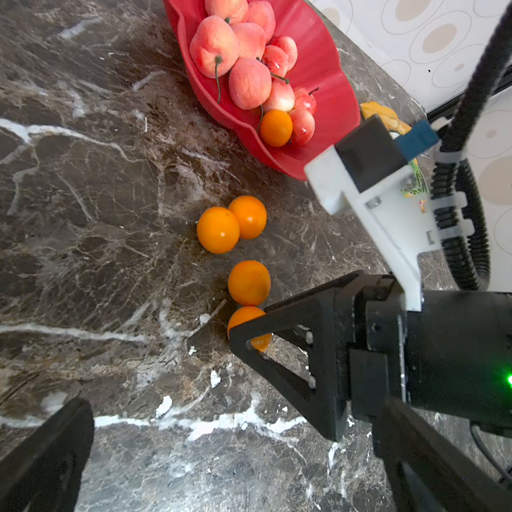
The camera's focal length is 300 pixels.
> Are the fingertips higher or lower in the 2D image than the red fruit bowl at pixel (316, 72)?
lower
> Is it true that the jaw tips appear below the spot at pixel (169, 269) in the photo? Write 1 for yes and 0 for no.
1
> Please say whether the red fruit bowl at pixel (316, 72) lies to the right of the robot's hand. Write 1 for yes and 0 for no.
1
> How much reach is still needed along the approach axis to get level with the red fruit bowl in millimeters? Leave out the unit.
349
